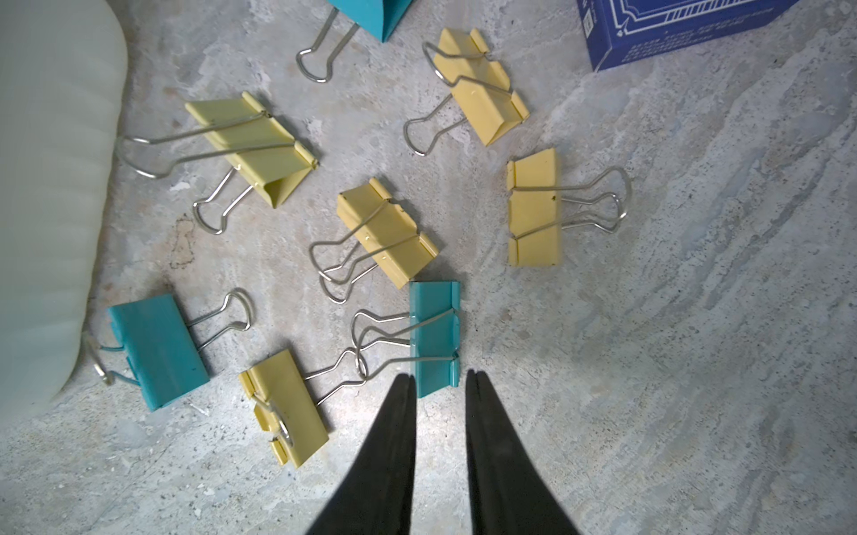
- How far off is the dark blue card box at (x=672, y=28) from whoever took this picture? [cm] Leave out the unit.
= 14.6
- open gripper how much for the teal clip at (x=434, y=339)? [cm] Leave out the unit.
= 2.7
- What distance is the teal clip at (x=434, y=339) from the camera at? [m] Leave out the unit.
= 0.153
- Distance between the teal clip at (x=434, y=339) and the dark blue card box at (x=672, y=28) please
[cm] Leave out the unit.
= 18.4
